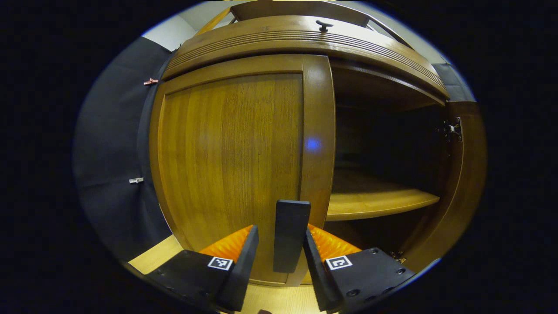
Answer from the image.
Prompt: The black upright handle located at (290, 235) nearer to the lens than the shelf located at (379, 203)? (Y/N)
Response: Y

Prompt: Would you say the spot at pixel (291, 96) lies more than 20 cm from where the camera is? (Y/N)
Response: N

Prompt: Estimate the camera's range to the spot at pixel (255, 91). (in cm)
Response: 14.0 cm

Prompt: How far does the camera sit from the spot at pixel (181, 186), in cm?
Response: 17.5 cm

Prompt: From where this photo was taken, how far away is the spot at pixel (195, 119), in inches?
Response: 6.1 in

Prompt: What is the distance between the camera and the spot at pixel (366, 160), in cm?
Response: 48.2 cm

